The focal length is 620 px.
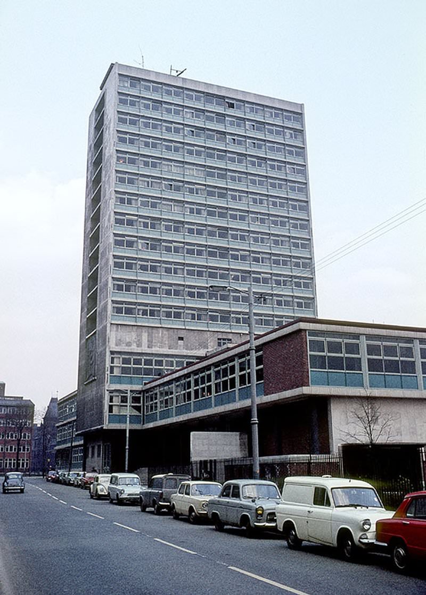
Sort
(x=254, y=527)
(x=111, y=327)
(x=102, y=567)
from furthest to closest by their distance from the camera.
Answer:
(x=111, y=327), (x=254, y=527), (x=102, y=567)

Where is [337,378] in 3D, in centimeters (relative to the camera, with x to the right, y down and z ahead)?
(673, 440, 3381)

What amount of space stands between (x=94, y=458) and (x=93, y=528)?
5516 centimetres

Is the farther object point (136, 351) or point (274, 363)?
point (136, 351)

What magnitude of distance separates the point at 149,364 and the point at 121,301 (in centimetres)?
734

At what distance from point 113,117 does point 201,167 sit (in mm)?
11852

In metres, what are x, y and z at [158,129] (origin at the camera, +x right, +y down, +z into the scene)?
(-6.53, -20.10, 74.75)

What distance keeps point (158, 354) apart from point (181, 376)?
1434 cm

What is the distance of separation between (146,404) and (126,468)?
9.52 meters

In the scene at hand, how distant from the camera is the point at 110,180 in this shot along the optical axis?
71000mm

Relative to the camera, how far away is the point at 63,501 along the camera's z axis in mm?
36188

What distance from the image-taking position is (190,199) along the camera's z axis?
7338 cm

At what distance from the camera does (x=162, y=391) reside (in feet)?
190

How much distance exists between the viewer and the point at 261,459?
113 ft

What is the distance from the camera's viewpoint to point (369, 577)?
37.5 feet

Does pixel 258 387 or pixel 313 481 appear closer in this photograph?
pixel 313 481

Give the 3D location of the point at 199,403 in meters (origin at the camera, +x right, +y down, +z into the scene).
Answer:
(-1.00, 8.18, 48.09)

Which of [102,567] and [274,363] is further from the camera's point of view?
[274,363]

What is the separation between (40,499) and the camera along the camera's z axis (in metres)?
38.6

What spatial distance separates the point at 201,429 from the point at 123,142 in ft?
118

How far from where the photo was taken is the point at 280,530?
1612 cm

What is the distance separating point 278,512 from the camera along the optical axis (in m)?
16.3

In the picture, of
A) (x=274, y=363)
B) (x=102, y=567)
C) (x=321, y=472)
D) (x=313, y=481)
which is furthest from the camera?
(x=274, y=363)
